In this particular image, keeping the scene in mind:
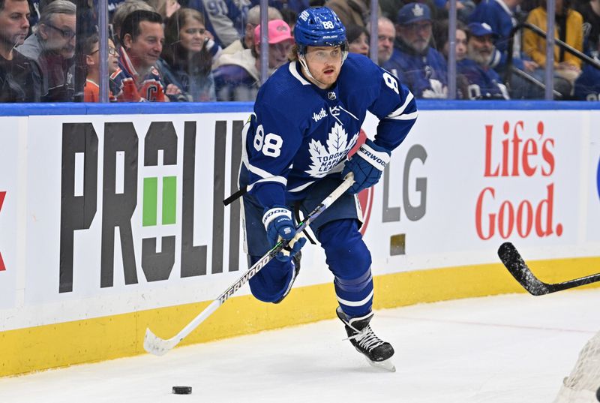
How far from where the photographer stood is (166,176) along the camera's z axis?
9016 mm

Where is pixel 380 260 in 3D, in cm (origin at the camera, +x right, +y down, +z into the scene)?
(38, 27, 1110)

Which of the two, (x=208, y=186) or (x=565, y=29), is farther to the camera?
(x=565, y=29)

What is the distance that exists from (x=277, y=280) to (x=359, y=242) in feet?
1.13

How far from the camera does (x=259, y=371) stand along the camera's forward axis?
331 inches

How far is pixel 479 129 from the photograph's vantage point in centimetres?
1183

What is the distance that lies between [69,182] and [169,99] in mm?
1237

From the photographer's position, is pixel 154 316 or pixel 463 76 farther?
pixel 463 76

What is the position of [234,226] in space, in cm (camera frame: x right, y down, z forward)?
(-27, 10, 969)

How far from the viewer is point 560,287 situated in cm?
747

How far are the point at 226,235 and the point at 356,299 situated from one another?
4.15 ft

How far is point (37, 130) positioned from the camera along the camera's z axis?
8008 millimetres

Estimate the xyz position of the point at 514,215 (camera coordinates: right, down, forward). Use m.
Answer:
(1.11, 0.07, 12.16)

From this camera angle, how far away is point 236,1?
393 inches

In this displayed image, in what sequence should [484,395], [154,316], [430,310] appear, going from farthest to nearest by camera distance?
[430,310], [154,316], [484,395]

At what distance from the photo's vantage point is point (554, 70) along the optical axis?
12641 mm

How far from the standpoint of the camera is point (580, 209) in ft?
41.3

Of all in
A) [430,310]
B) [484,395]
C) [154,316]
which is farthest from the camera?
[430,310]

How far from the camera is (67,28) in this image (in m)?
8.56

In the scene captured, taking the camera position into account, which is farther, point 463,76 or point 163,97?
point 463,76

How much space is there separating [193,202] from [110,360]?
911mm

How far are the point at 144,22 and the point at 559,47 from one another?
13.3 ft

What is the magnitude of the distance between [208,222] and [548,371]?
1692 millimetres
